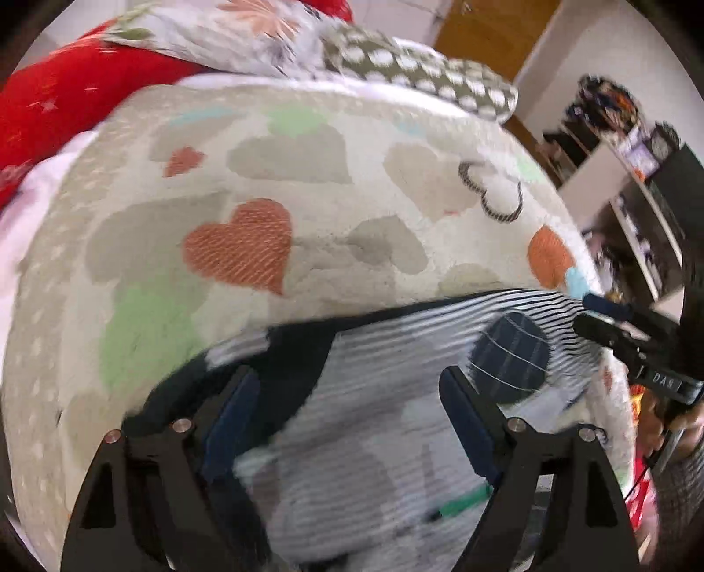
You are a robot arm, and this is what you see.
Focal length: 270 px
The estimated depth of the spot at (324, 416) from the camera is 15 centimeters.
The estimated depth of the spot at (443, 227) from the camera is 25 centimeters.
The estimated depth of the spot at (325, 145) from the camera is 26 centimeters.
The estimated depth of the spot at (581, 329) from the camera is 22 centimeters.
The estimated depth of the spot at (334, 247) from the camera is 21 centimeters.
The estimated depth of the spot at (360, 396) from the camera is 16 centimeters.
